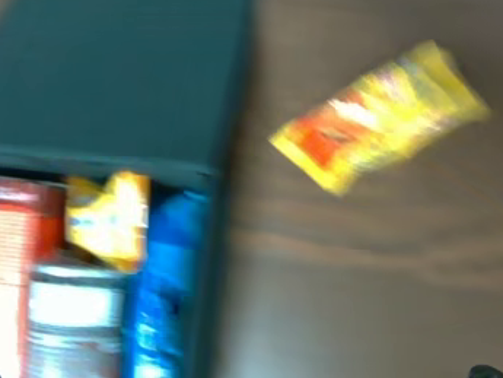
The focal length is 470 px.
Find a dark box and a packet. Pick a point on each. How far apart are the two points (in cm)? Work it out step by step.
Dark box: at (95, 94), depth ≈ 31.5 cm
Packet: at (410, 101), depth ≈ 31.2 cm
Offset across the image ≈ 20.9 cm
Depth offset = 31.5 - 31.2 = 0.3 cm
Straight-line distance = √(offset across the image² + depth offset²) = √(20.9² + 0.3²) = 20.9 cm
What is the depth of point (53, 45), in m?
0.342
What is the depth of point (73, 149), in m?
0.296
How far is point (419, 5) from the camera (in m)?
0.340
